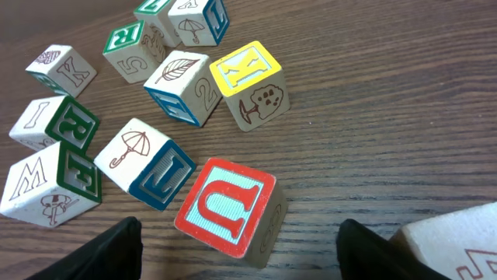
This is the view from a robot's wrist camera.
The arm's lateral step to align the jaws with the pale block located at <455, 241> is 2 in to the right.
